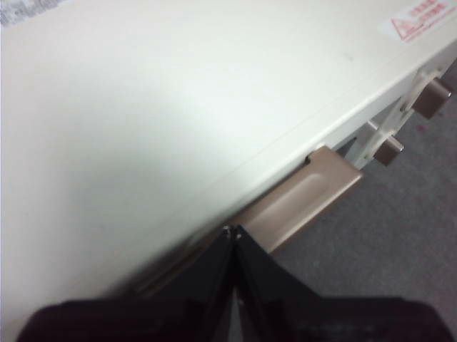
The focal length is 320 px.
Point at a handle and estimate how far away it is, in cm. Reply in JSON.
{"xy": [304, 199], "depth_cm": 16.4}
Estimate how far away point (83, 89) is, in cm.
17.9
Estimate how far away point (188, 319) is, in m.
0.06
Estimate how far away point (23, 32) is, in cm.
20.2
